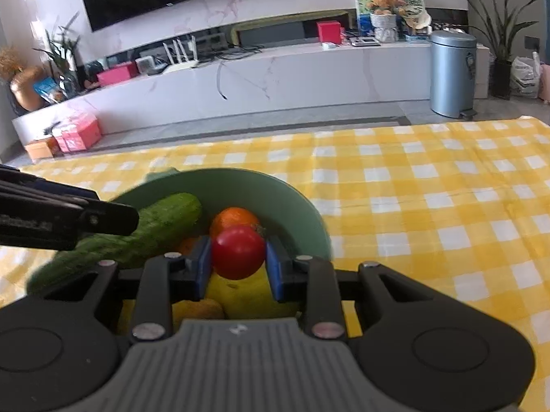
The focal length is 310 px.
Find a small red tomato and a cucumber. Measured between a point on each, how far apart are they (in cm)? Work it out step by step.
Small red tomato: at (238, 248), depth ≈ 13.5 cm
Cucumber: at (167, 220), depth ≈ 21.7 cm
Offset across the image ≈ 5.2 cm
Depth offset = 21.7 - 13.5 = 8.2 cm
Distance = √(offset across the image² + depth offset²) = √(5.2² + 8.2²) = 9.7 cm
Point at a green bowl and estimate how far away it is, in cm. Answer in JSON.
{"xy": [285, 213], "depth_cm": 21.9}
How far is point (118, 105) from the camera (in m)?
1.792
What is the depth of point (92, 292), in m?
0.070
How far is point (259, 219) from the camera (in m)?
0.240
